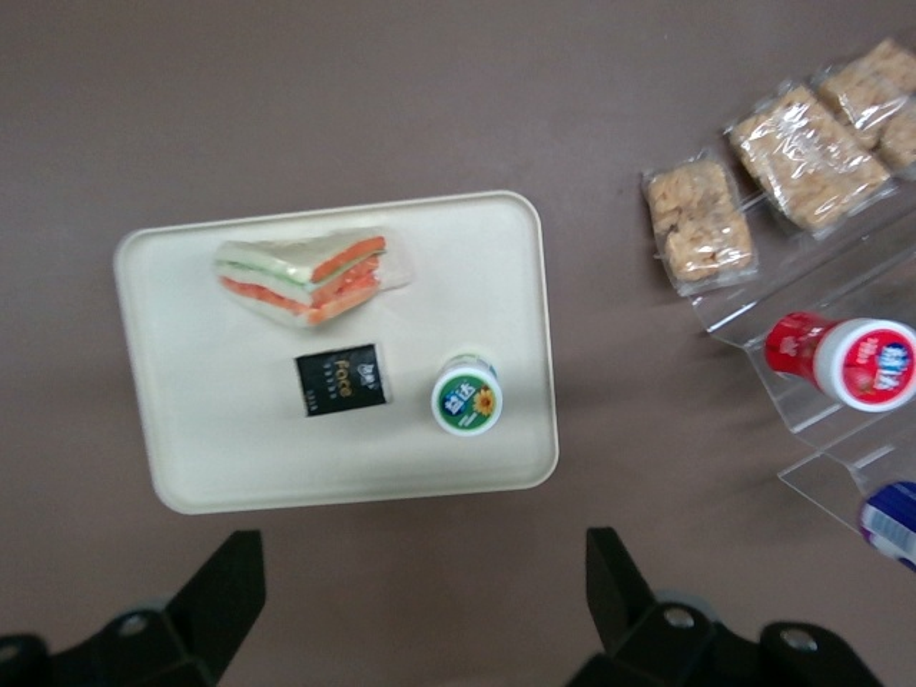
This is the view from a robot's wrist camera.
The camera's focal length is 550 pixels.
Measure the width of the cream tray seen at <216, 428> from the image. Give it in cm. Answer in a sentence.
Side to side, the width of the cream tray seen at <216, 428> is about 26.8 cm.

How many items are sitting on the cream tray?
Three items

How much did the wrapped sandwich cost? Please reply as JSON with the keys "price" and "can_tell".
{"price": null, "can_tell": false}

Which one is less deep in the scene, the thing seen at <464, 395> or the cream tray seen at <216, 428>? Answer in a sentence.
Checking the thing seen at <464, 395> against the cream tray seen at <216, 428>, the one with less depth is the thing seen at <464, 395>.

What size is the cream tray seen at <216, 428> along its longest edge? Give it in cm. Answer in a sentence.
The physical length of the cream tray seen at <216, 428> comes to roughly 38.5 cm.

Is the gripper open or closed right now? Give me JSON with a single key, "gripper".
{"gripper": "open"}

